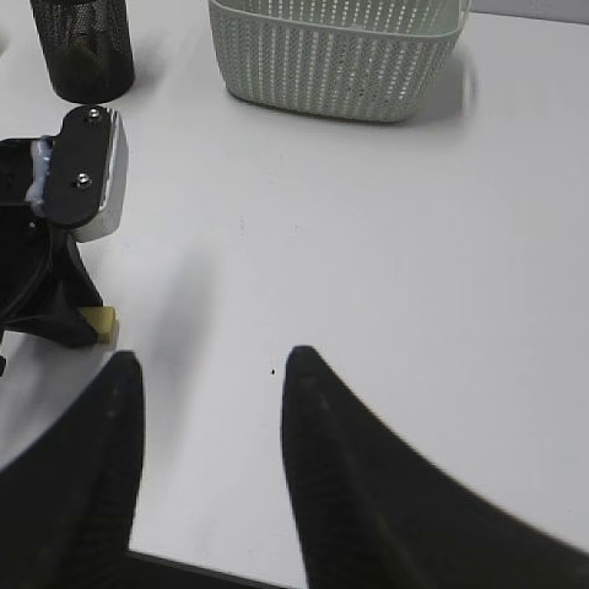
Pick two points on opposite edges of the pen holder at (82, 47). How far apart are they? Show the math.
Physical span ~ 7.2 cm
Edges: (43, 54), (130, 43)
Apparent span = sqrt((130 - 43)**2 + (54 - 43)**2) = 88 px
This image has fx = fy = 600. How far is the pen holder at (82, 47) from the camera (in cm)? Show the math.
Depth = focal length * physical span / apparent span = 600 * 7.2 / 88 = 49.1 cm
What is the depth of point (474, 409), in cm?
35.3
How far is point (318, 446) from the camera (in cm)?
9.3
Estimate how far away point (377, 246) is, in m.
0.428
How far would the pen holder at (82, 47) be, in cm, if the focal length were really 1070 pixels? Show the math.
Depth = focal length * physical span / apparent span = 1070 * 7.2 / 88 = 87.5 cm
